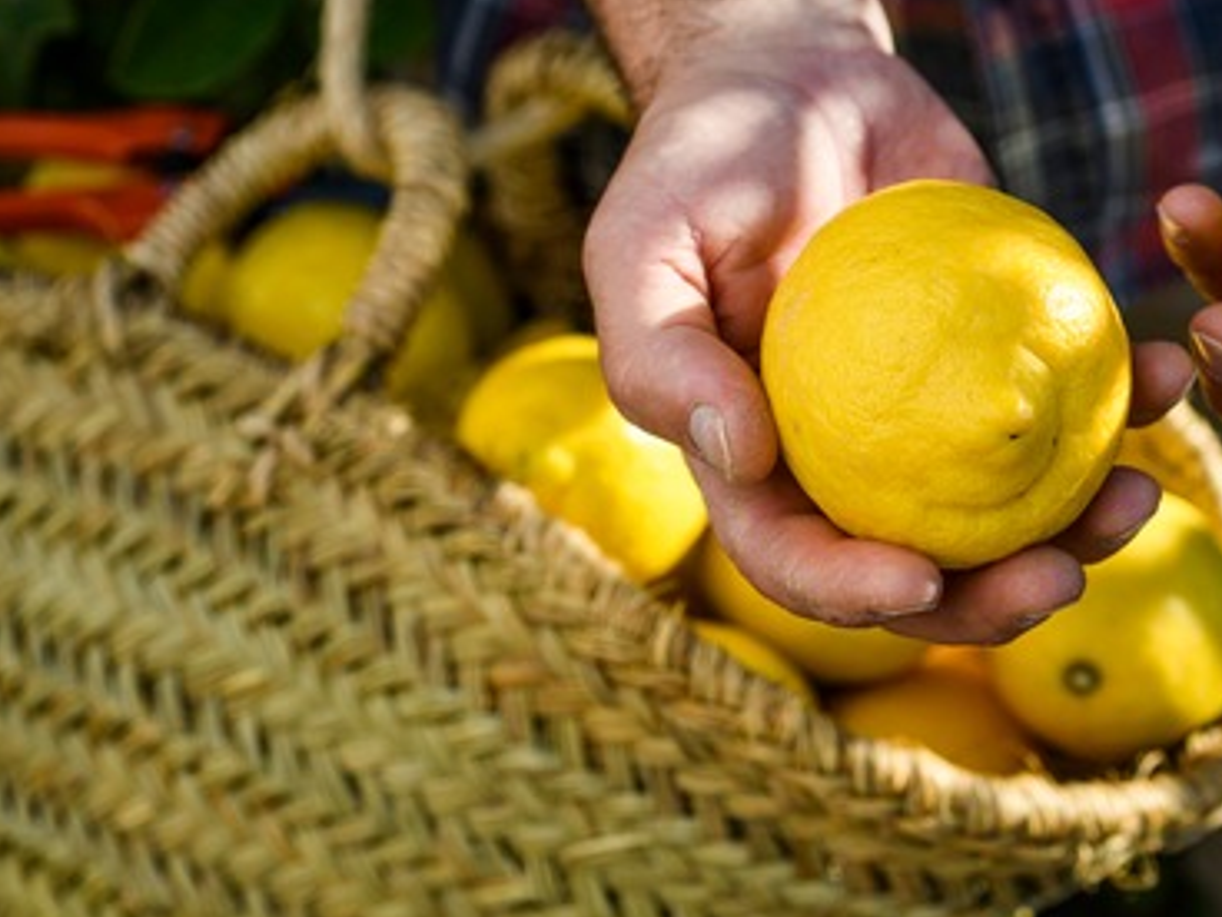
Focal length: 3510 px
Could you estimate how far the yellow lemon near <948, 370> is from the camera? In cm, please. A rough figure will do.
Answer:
I'd estimate 74 cm.
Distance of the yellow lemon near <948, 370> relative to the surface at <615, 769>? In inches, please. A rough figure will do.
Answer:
Somewhere around 5 in.
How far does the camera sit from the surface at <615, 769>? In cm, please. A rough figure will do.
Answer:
81 cm, roughly.
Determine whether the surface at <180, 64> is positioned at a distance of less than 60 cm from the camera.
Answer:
no
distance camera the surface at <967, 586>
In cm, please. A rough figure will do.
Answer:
I'd estimate 76 cm.
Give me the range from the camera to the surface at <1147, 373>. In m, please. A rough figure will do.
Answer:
Looks like 0.78 m.
